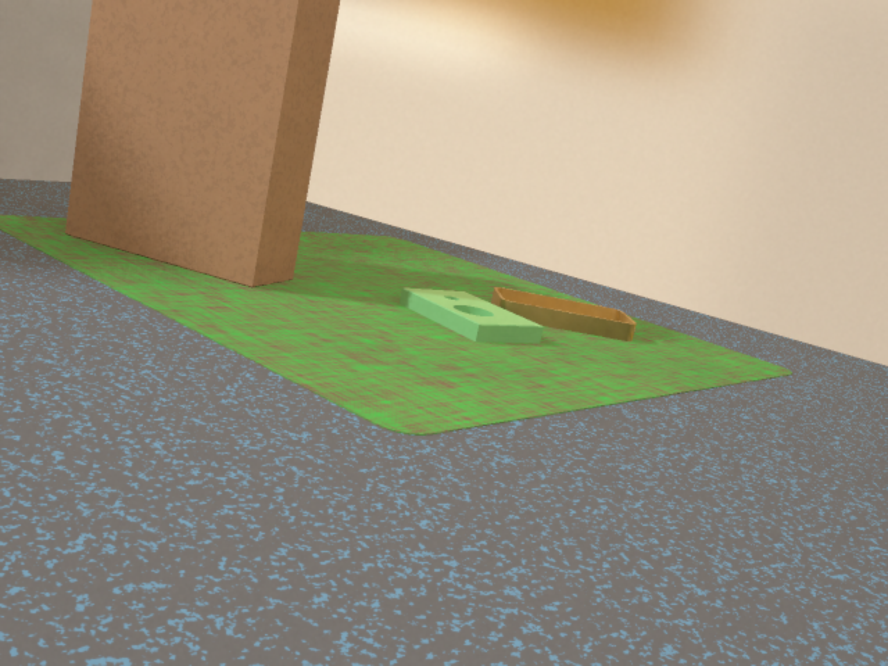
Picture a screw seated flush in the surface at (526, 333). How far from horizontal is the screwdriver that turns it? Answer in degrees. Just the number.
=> 2
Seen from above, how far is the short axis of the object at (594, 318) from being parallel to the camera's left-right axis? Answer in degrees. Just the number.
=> 83
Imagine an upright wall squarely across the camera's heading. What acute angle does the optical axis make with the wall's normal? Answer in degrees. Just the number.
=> 13
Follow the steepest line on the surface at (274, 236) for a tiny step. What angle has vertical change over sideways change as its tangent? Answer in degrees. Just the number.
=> 90
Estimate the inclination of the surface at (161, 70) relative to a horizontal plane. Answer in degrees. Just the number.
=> 90
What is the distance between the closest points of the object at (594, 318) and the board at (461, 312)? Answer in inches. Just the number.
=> 0.5
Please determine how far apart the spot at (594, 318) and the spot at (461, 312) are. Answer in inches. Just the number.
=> 3.6
